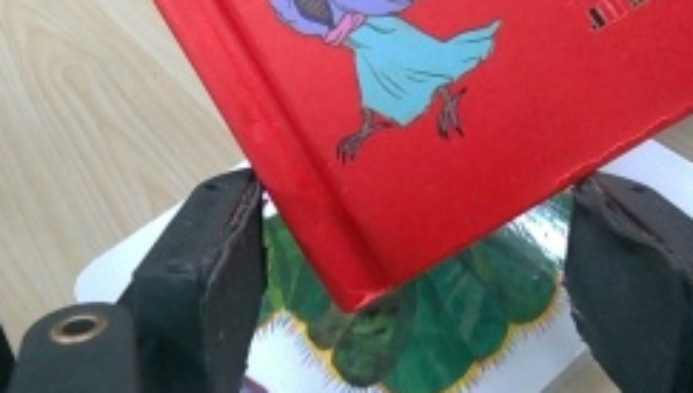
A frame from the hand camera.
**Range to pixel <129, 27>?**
Approximately 12.8 inches.

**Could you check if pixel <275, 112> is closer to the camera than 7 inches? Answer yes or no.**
yes

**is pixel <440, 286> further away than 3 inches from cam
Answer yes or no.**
yes

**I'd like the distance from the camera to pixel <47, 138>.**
Depth: 10.9 inches.

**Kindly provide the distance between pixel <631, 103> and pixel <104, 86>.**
My estimate is 10.2 inches.

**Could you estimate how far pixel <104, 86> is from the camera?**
Its depth is about 11.6 inches.

